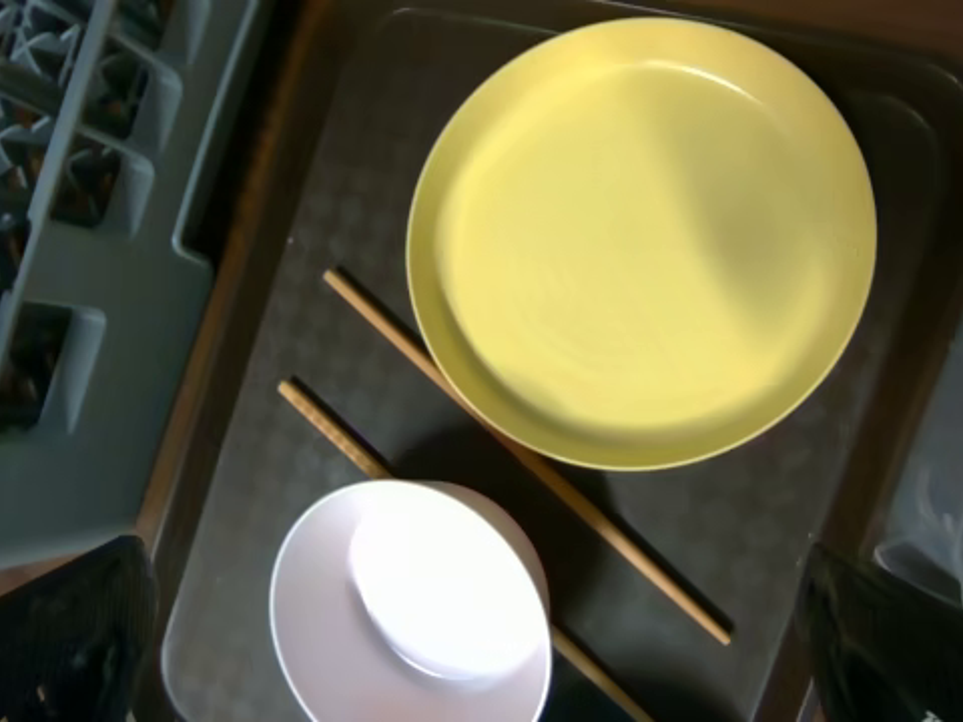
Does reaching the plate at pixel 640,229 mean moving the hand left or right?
right
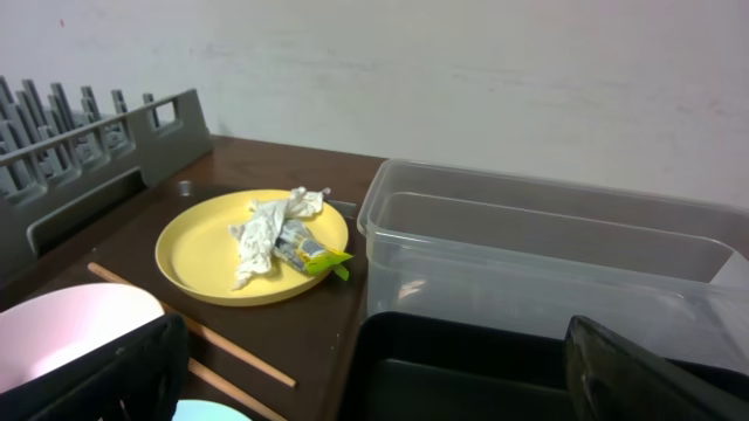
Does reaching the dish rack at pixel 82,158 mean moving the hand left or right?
left
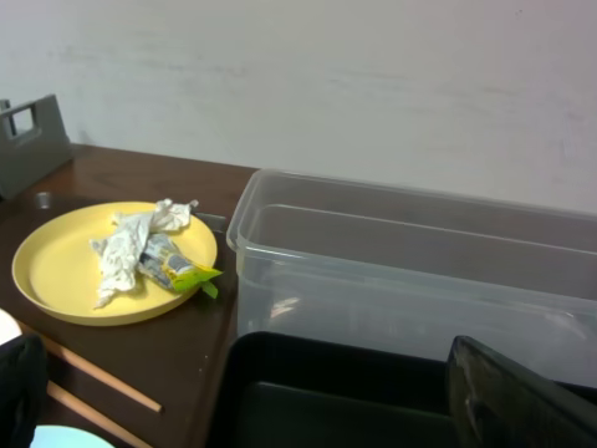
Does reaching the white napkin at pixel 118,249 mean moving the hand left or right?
left
